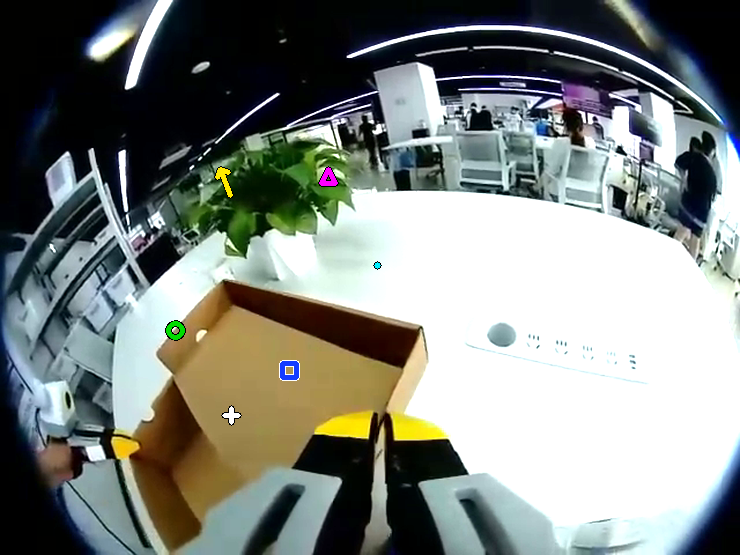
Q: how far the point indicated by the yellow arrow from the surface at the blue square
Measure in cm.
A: approx. 34.0 cm
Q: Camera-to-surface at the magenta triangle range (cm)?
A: approx. 41.2 cm
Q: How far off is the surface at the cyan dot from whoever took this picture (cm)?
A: approx. 49.1 cm
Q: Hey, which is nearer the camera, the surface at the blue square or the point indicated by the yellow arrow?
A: the surface at the blue square
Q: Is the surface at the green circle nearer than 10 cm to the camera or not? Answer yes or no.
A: no
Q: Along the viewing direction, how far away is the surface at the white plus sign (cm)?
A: approx. 17.1 cm
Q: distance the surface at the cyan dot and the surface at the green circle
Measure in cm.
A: approx. 38.2 cm
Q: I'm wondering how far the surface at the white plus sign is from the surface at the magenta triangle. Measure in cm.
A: approx. 41.4 cm
